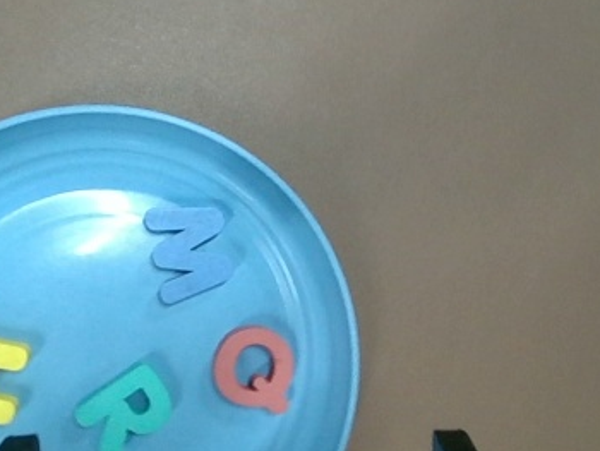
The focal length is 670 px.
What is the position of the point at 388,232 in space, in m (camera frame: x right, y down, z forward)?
(0.039, 0.003, 0.299)

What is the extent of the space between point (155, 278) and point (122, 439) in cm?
6.3

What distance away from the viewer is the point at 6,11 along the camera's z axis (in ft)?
0.849

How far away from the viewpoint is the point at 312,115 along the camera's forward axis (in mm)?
291

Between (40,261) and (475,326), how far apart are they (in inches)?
7.58

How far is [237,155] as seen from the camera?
0.256m

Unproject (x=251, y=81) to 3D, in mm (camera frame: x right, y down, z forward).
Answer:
(-21, -62, 284)

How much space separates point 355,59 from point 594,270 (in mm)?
155

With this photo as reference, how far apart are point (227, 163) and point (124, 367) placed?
0.299 feet

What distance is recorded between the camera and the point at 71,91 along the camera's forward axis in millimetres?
265

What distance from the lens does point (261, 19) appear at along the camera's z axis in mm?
285

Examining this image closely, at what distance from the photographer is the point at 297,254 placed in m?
0.274

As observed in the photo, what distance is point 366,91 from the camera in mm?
297

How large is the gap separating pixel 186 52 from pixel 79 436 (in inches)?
6.35

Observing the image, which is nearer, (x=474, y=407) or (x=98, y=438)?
(x=98, y=438)

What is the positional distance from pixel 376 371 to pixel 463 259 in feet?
0.213

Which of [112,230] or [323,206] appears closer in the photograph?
[112,230]

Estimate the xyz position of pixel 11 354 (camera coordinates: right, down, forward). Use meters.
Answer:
(-0.109, 0.048, 0.247)

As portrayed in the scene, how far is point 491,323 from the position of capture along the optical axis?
31.1 centimetres

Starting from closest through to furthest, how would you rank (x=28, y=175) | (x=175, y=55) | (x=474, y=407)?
(x=28, y=175), (x=175, y=55), (x=474, y=407)

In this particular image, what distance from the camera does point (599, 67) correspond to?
32.8 centimetres

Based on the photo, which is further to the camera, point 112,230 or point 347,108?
point 347,108

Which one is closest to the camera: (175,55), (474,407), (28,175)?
(28,175)
